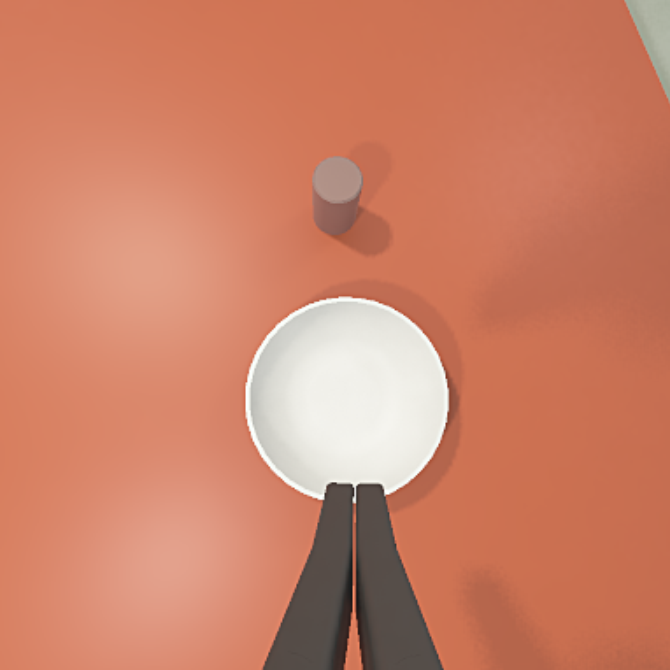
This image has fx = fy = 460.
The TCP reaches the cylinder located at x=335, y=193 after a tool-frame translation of 1.4cm left, 11.6cm up and 19.2cm forward.
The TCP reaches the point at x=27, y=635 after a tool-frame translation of 22.3cm left, 17.8cm down and 11.7cm forward.
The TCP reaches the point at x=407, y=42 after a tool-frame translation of 4.4cm right, 25.2cm up and 32.0cm forward.
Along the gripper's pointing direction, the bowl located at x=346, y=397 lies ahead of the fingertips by 19.3cm.
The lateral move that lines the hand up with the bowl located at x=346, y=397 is 0.7cm left.
